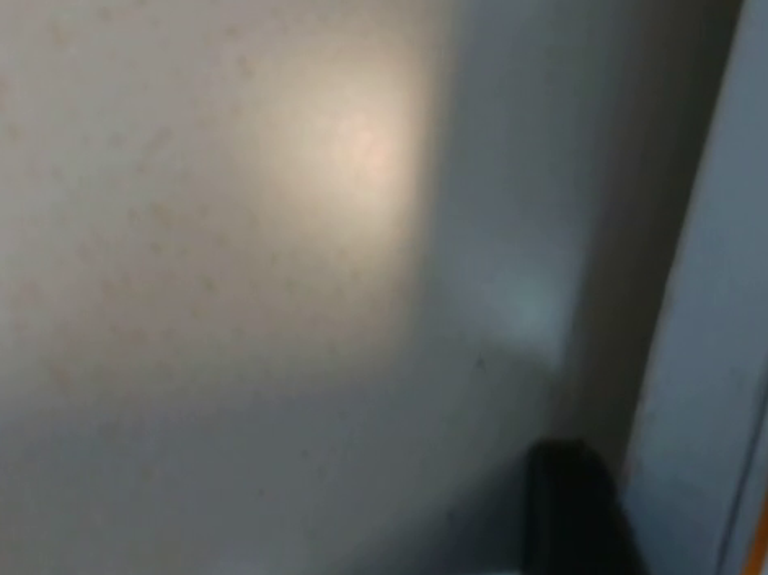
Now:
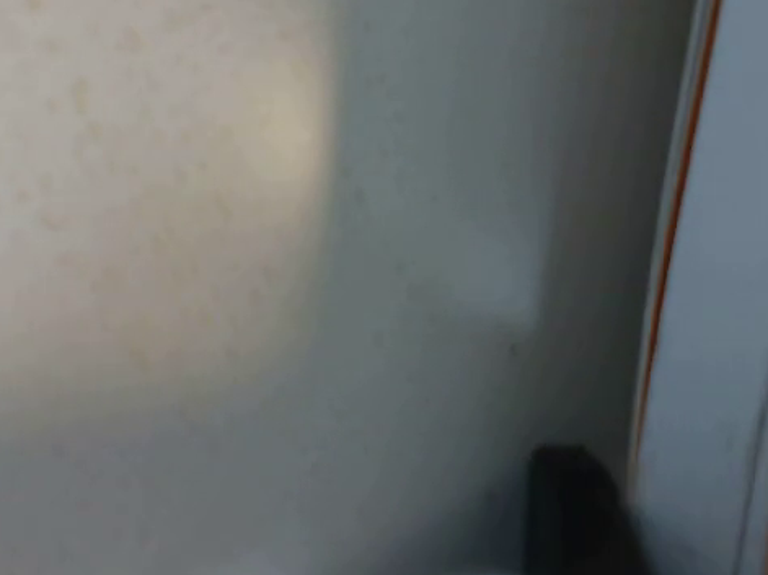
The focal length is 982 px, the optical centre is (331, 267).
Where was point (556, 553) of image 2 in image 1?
on the gripper
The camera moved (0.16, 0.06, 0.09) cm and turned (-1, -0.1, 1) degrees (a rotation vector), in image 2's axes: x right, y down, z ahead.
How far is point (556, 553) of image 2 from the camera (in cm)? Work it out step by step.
In image 1: it moves with the camera, so can't triangulate
Estimated depth ≈ 8.6 cm
